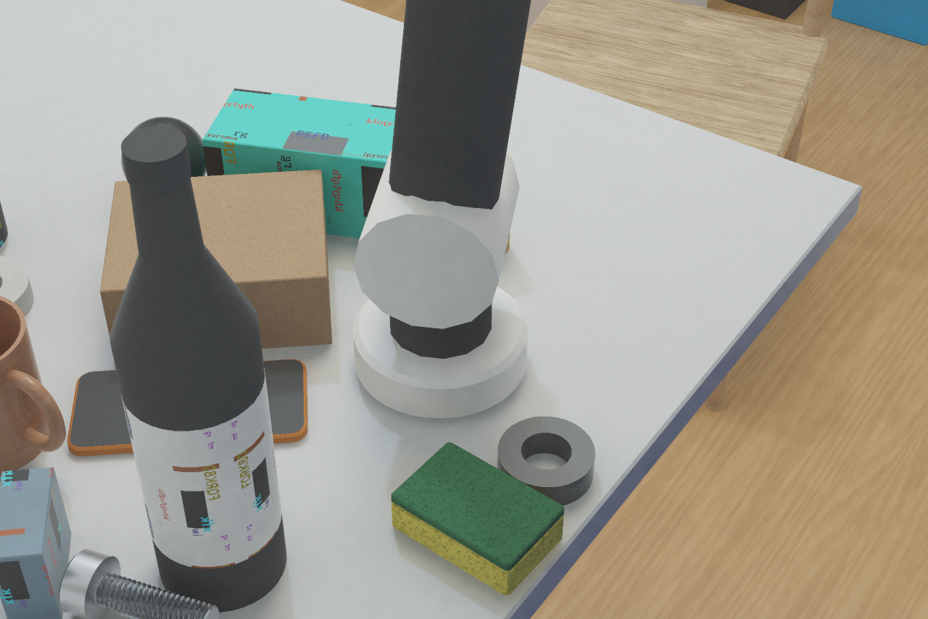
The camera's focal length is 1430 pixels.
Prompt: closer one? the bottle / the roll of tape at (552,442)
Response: bottle

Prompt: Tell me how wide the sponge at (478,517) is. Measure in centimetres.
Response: 6.4

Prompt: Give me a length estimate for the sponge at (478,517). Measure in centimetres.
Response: 9.4

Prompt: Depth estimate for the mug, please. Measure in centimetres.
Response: 89.1

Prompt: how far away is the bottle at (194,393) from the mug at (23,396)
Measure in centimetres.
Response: 22.4

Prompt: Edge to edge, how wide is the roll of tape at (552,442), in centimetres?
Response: 6.4

